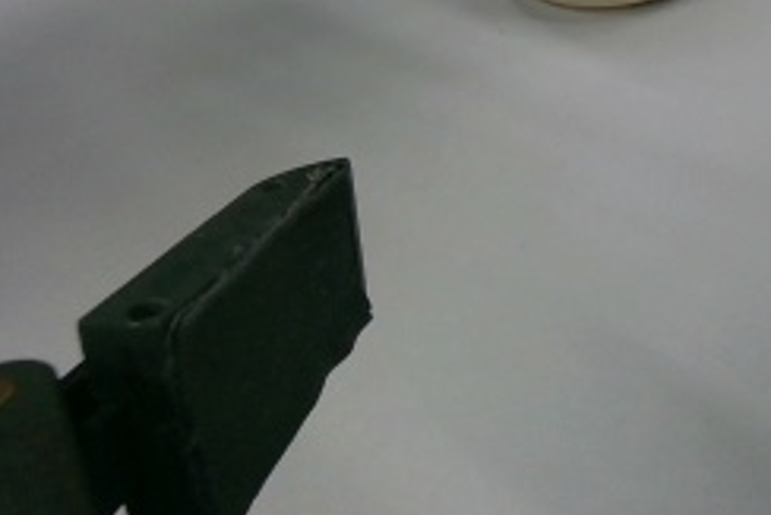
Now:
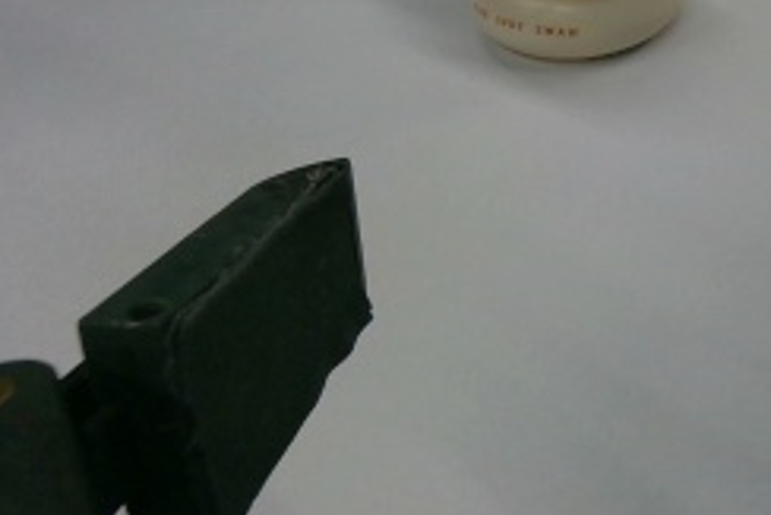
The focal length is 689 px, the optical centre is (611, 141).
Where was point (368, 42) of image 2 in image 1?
[388, 0]
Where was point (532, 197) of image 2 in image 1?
[572, 163]
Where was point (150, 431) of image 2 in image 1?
on the gripper
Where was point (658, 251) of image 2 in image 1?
[719, 220]
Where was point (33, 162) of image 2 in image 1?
[43, 143]
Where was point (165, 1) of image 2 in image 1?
out of view
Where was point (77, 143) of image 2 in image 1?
[87, 122]
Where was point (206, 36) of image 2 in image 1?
[219, 2]
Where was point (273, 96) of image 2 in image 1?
[289, 62]
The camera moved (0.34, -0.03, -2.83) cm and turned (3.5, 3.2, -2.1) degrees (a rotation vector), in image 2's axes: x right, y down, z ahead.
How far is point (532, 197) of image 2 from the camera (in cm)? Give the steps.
Match in image 1: (572, 163)
Lens distortion: small
Corrected for the turn = (572, 163) rotated by (-3.5, -3.2, 2.1) degrees = (531, 203)
Parallax in y = 203 - 197 = 6 px, too small to triangulate
Depth by eye: about 24.2 cm
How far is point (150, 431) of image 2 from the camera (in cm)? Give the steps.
Match in image 1: it moves with the camera, so can't triangulate
Depth by eye: about 5.8 cm
